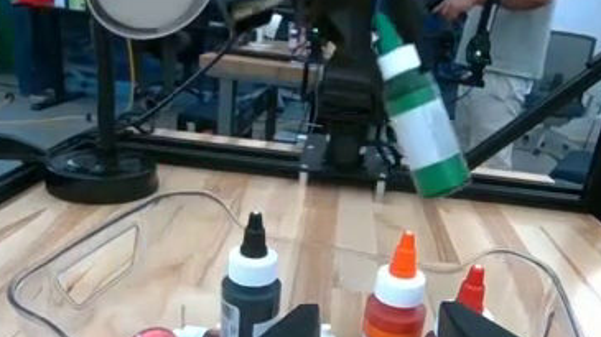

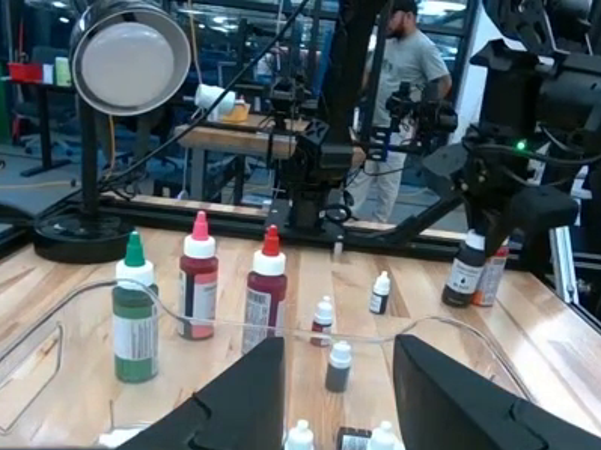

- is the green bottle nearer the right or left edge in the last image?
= left
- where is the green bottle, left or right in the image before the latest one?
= right
